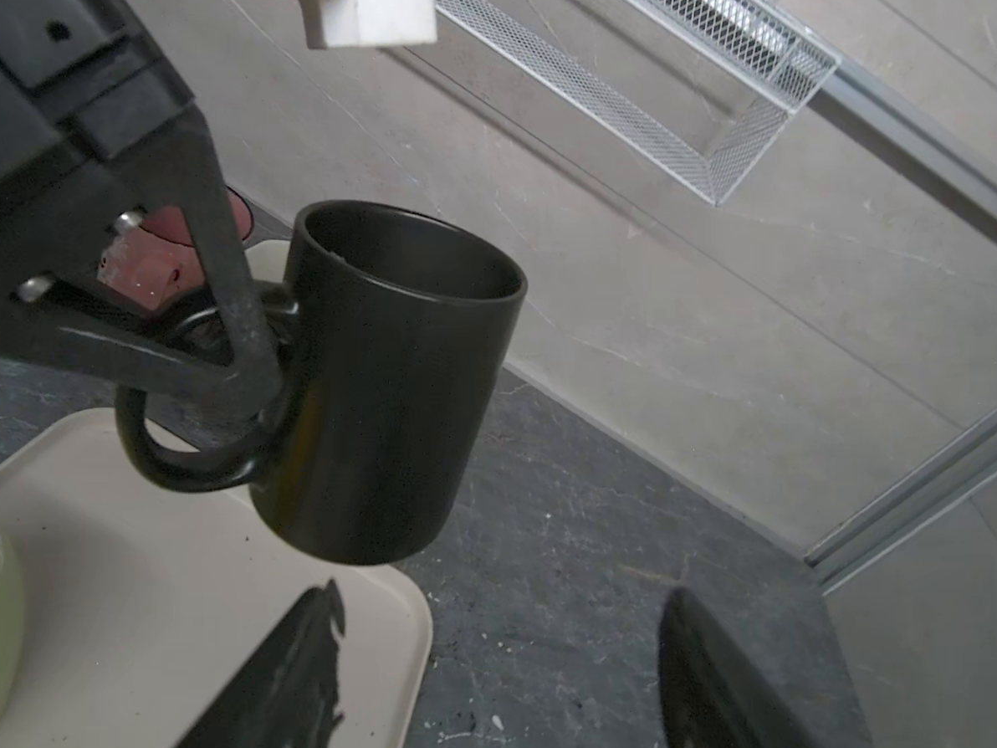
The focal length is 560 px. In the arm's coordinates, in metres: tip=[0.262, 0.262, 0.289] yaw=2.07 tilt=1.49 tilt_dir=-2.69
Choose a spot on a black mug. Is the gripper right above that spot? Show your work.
Black mug: at (385, 388)
Spot straight below the gripper: below the picture
Offset right in the picture ≈ -0.020 m
Offset up in the picture ≈ 0.071 m
Picture right, in the arm's axes = (cos(yaw), sin(yaw)) = (cos(2.07), sin(2.07)) = (-0.479, 0.878)
Picture up, in the arm's axes = (-sin(yaw), cos(yaw)) = (-0.878, -0.479)
Move = offset right · picture right + offset up · picture up = -0.020 · (-0.479, 0.878) + 0.071 · (-0.878, -0.479) = (-0.053, -0.052) m
New position = tip + move = (0.262, 0.262) + (-0.053, -0.052) = (0.209, 0.210) m
Length of the move = √((-0.053)² + (-0.052)²) = 0.074 m
Lined up (within 0.02 m)? 0.074 ≥ 0.02, so no
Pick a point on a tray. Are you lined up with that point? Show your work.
Tray: at (150, 571)
Spot straight below the gripper: below the picture
Offset right in the picture ≈ -0.071 m
Offset up in the picture ≈ 0.146 m
Picture right, in the arm's axes = (cos(yaw), sin(yaw)) = (cos(2.07), sin(2.07)) = (-0.479, 0.878)
Picture up, in the arm's axes = (-sin(yaw), cos(yaw)) = (-0.878, -0.479)
Move = offset right · picture right + offset up · picture up = -0.071 · (-0.479, 0.878) + 0.146 · (-0.878, -0.479) = (-0.094, -0.132) m
New position = tip + move = (0.262, 0.262) + (-0.094, -0.132) = (0.168, 0.130) m
Length of the move = √((-0.094)² + (-0.132)²) = 0.162 m
Lined up (within 0.02 m)? 0.162 ≥ 0.02, so no
